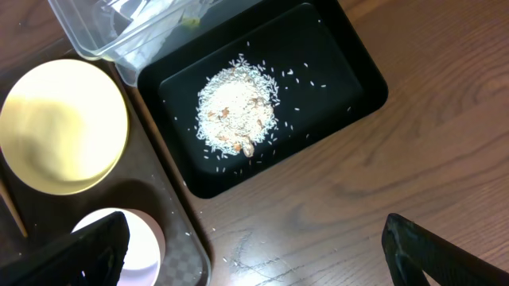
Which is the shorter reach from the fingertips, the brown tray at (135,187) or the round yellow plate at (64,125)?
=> The brown tray
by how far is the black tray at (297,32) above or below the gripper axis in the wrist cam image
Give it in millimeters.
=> 62 mm up
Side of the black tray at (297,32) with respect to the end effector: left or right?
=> Right
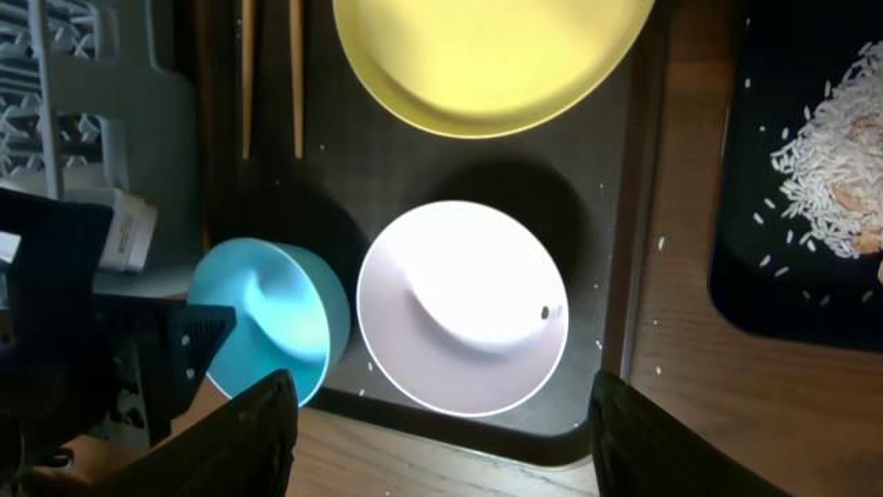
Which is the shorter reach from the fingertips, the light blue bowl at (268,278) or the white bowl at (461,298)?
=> The white bowl
